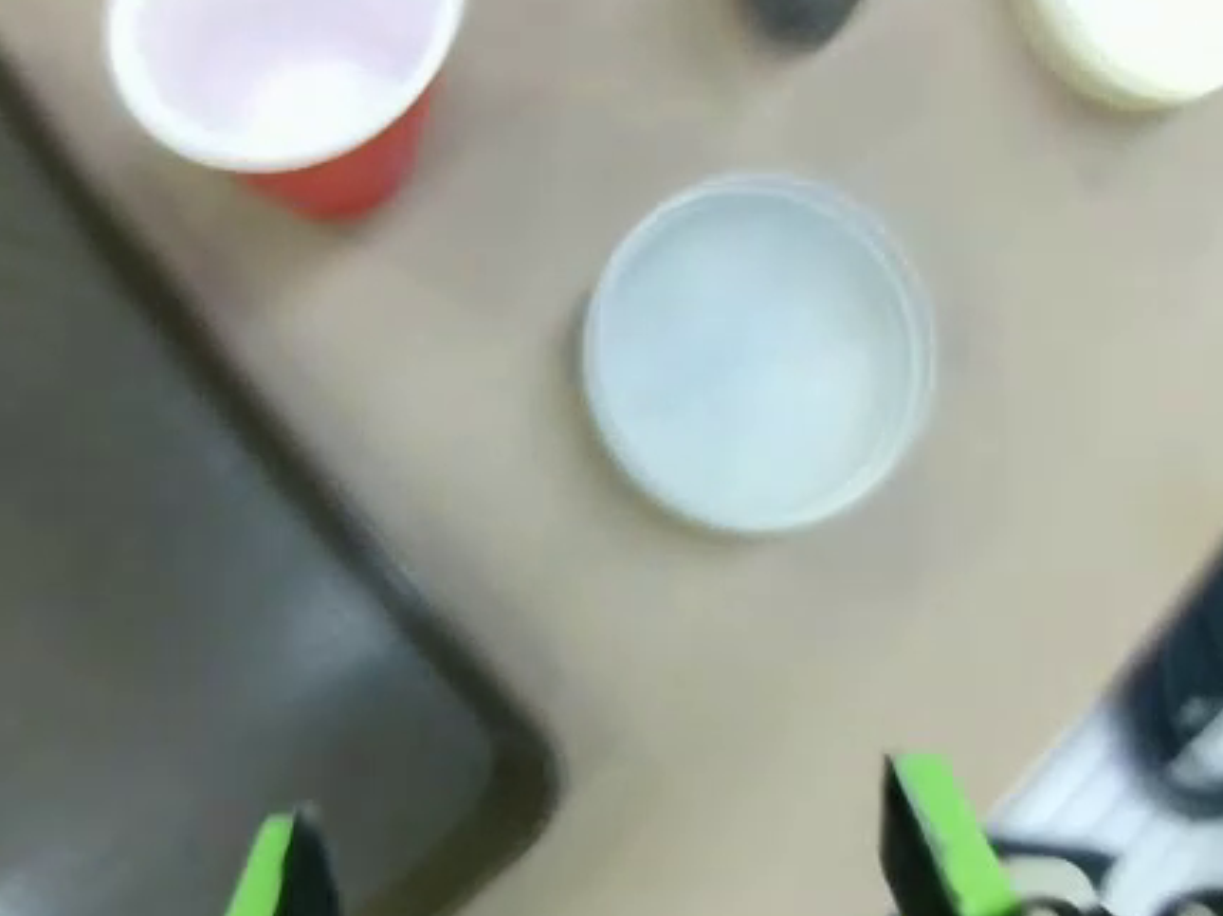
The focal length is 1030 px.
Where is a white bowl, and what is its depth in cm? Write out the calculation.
Position in the image: (757, 325)
Edge pixels: (759, 177), (759, 533)
Size in the image = 533 − 177 = 356 px
Physical size ≈ 11.6 cm
Distance from the camera = focal length × physical size / size in the image = 1030 × 11.6 / 356 = 33.6 cm
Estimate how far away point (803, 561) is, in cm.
34.2
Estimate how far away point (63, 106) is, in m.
0.326
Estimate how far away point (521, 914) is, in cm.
33.2
